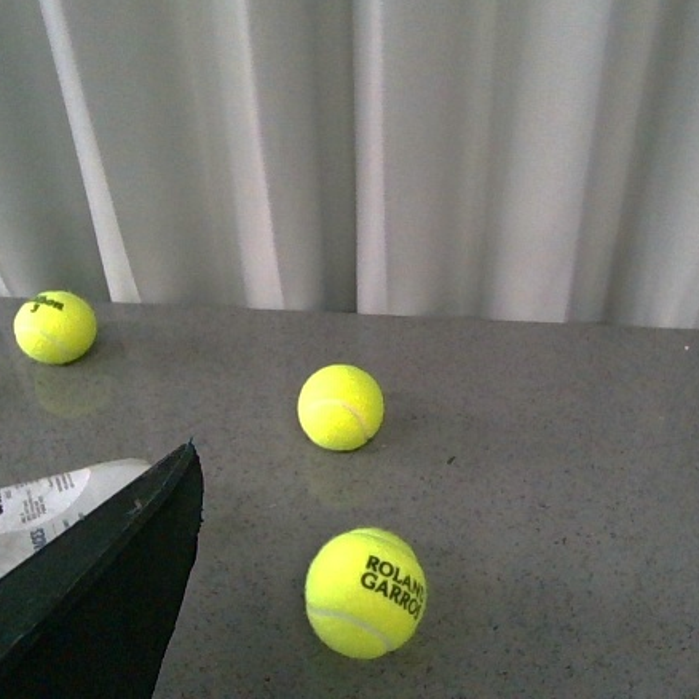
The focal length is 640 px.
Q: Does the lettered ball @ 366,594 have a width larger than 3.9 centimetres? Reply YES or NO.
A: YES
